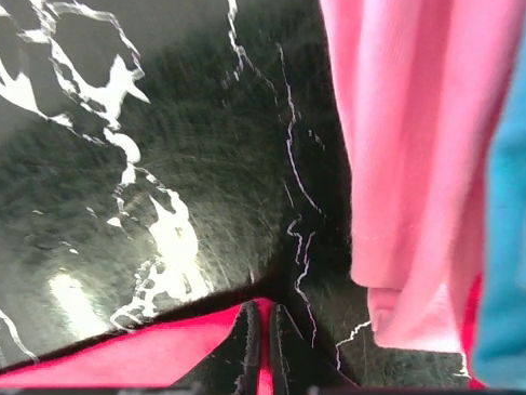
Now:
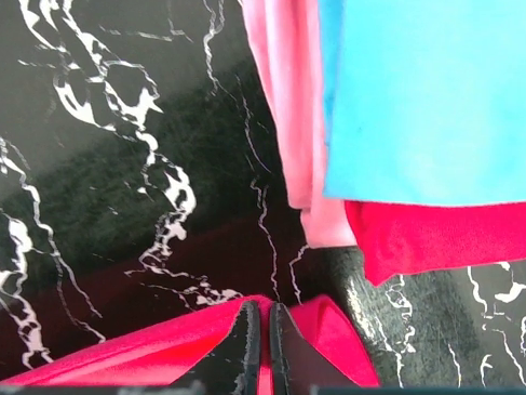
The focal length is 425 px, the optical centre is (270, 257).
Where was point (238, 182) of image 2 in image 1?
[267, 222]
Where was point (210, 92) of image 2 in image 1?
[230, 72]
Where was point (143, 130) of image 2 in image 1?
[116, 128]
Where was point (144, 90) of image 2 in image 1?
[118, 60]
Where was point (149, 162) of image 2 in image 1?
[126, 181]
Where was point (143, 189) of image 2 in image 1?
[116, 221]
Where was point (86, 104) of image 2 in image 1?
[22, 78]
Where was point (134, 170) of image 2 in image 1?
[102, 190]
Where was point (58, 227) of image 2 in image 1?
out of view
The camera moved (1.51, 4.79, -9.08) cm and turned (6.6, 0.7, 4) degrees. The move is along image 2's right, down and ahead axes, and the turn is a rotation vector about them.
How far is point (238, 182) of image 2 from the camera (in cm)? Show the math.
Same point in image 1: (267, 222)
Lens distortion: small
Without the rotation = (267, 222) rotated by (-6.6, -0.7, -4) degrees = (261, 271)
Parallax in y = 271 - 182 = 89 px
Pixels from centre = 271 - 257 = 14 px
Depth = (focal length · move down - pixels from centre · move ahead) / parallax = (425 · 4.79 - 14 · (-9.08)) / 89 = (2035.75 - (-127.12)) / 89 = 2162.87 / 89 = 24.3 cm
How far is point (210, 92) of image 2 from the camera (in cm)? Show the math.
Same point in image 1: (230, 72)
Lens distortion: small
Without the rotation = (230, 72) rotated by (-6.6, -0.7, -4) degrees = (216, 131)
Parallax in y = 131 - 92 = 39 px
Pixels from centre = 131 - 257 = -126 px
Depth = (focal length · move down - pixels from centre · move ahead) / parallax = (425 · 4.79 - (-126) · (-9.08)) / 39 = (2035.75 - 1144.08) / 39 = 891.67 / 39 = 22.9 cm
